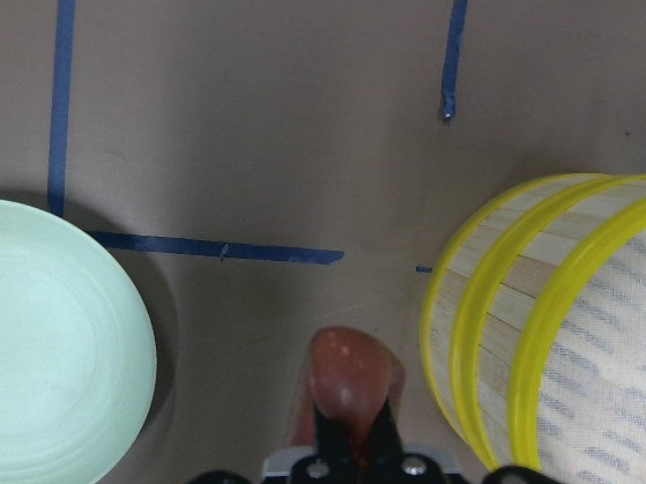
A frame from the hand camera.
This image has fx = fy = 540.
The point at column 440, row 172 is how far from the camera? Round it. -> That's 37 cm.
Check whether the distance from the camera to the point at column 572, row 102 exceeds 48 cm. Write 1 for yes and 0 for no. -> 0
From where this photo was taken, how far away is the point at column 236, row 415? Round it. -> Depth: 37 cm.
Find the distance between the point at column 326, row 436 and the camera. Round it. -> About 13 cm from the camera.
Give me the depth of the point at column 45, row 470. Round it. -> The point at column 45, row 470 sits about 34 cm away.
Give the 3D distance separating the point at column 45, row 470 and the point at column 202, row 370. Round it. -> 12 cm
